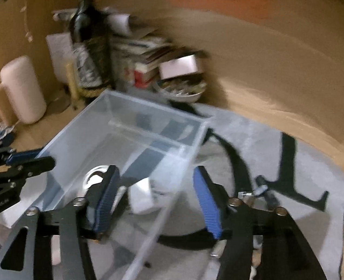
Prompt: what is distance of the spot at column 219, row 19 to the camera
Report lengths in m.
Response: 0.26 m.

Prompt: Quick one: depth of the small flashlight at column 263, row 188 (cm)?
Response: 21 cm.

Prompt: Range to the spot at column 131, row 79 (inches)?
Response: 13 in.

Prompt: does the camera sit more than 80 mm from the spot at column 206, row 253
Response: Yes.

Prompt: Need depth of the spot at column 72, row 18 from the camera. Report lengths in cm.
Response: 19 cm.

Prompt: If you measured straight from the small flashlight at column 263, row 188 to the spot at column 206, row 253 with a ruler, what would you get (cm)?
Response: 12 cm.

